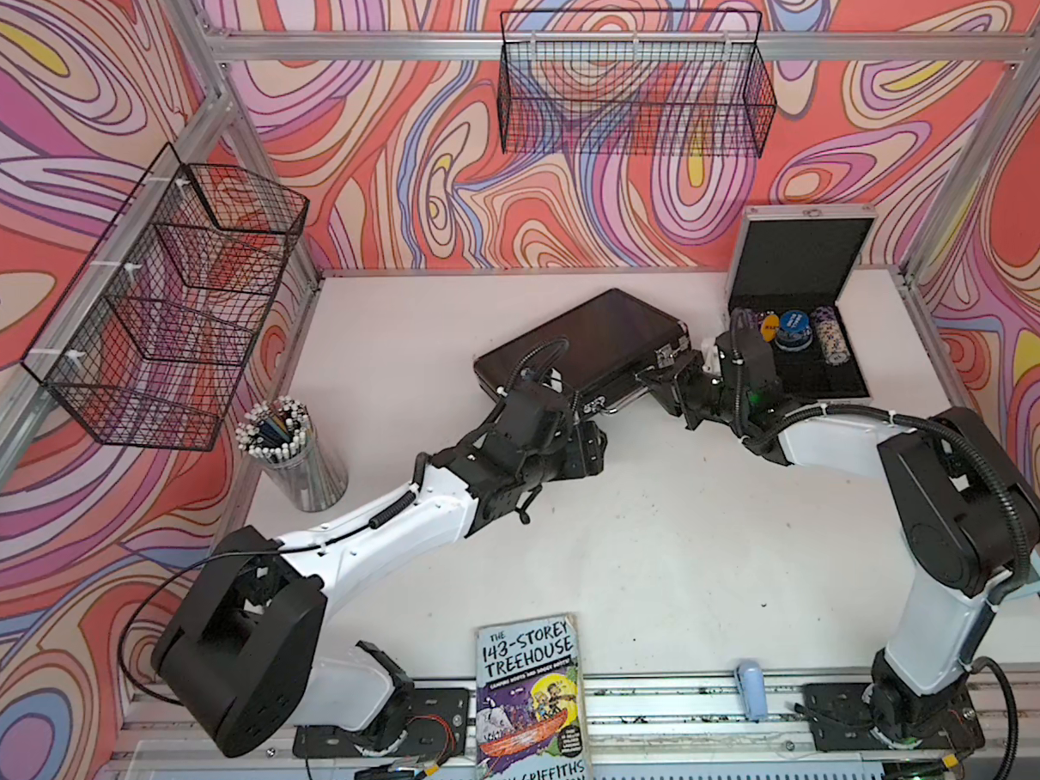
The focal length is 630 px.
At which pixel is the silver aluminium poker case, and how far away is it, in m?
(795, 265), 1.054 m
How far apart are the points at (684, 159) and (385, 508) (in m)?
0.801
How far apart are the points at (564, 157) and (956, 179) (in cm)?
67.9
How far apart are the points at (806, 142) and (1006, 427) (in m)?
0.560
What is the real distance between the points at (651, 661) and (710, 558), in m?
0.161
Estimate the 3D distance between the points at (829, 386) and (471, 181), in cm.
69.8
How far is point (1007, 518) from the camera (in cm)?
45.4
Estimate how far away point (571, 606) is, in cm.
83.7
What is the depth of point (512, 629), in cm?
79.3
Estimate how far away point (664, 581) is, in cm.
86.0
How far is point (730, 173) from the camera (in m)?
1.109
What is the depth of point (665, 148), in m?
1.073
